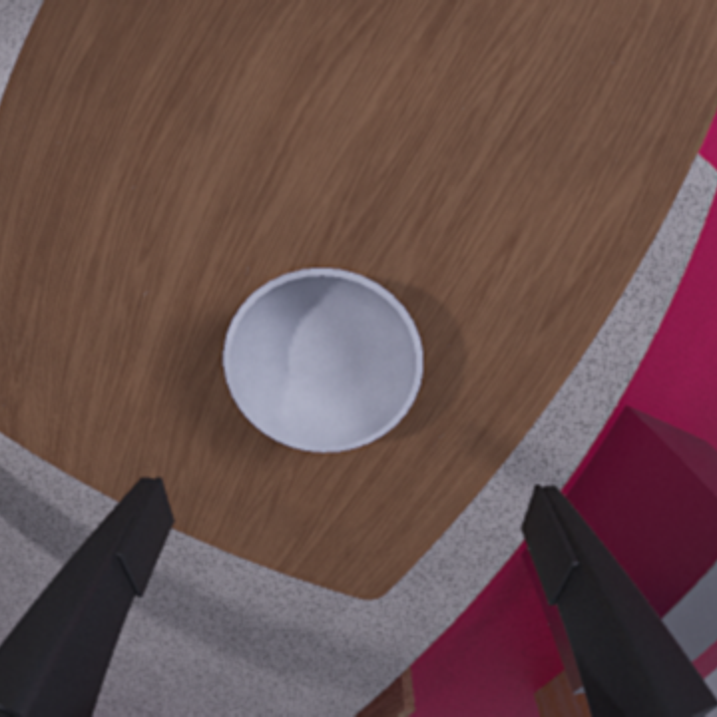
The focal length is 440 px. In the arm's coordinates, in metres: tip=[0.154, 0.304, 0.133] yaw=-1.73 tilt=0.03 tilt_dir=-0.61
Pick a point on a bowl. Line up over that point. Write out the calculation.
Bowl: at (323, 359)
Spot straight below the gripper: (347, 345)
Offset right in the image ≈ -0.013 m
Offset up in the image ≈ -0.008 m
Image right, in the arm's axes = (cos(yaw), sin(yaw)) = (cos(-1.73), sin(-1.73)) = (-0.159, -0.987)
Image up, in the arm's axes = (-sin(yaw), cos(yaw)) = (0.987, -0.159)
Move = offset right × image right + offset up × image up = -0.013 × (-0.159, -0.987) + (-0.008) × (0.987, -0.159) = (-0.006, 0.014) m
Target = tip + move = (0.154, 0.304) + (-0.006, 0.014) = (0.148, 0.318) m
Distance to move = √((-0.006)² + 0.014²) = 0.015 m
Already lined up (within 0.02 m)? 0.015 < 0.02, so yes
